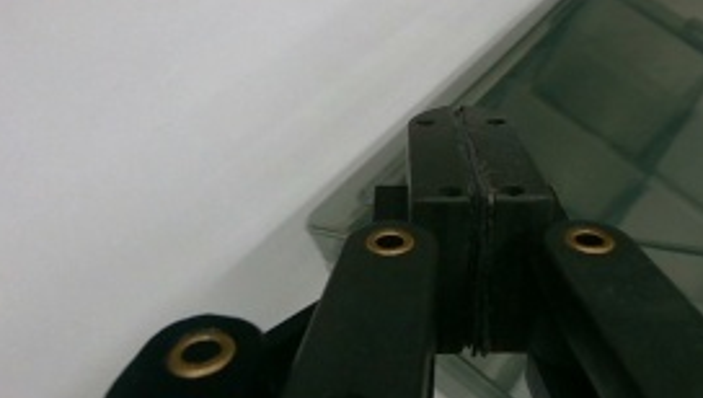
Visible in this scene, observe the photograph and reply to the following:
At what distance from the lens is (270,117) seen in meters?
0.24

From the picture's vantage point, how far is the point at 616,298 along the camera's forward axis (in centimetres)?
6.4

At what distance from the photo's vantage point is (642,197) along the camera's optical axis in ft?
0.75

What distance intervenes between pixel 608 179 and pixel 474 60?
8.8 cm

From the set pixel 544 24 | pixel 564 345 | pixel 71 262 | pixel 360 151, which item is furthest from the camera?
pixel 544 24

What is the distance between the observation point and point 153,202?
218mm

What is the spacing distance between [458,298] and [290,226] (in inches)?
5.40

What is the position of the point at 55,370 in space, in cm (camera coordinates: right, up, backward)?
(-9.1, -5.3, -18.6)

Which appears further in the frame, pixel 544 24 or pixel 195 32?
pixel 544 24

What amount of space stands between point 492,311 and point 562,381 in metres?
0.02

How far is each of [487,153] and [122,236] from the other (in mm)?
156

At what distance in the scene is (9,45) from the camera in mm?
248

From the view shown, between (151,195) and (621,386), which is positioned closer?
(621,386)

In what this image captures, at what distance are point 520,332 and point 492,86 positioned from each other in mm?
199

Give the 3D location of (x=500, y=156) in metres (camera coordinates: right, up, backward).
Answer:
(0.026, 0.007, -0.096)

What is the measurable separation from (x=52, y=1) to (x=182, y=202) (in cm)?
12.1

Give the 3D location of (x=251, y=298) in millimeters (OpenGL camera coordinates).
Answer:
(-34, -35, -204)

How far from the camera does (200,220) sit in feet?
0.71

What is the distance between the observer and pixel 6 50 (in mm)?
246

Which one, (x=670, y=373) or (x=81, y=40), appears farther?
(x=81, y=40)

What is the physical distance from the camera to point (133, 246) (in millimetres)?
209

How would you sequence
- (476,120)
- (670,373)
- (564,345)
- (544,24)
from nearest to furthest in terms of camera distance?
(670,373), (564,345), (476,120), (544,24)

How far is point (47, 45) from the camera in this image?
9.83 inches
